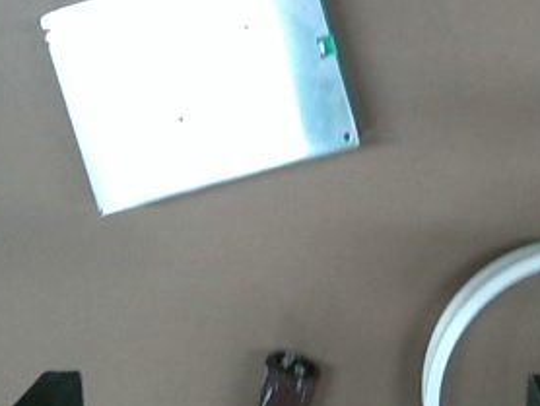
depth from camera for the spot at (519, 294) The spot at (519, 294) is at a depth of 393 millimeters.
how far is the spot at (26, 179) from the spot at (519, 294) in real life Measured point to point, the spot at (519, 294) and the spot at (26, 179) are 270 millimeters apart.
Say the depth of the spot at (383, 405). Measured from the camera, the spot at (383, 405) is 415 millimeters away.
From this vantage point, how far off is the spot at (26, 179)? The spot at (26, 179) appears at a camera distance of 419 millimeters.
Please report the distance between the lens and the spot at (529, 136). The spot at (529, 136) is at a depth of 377 millimeters.
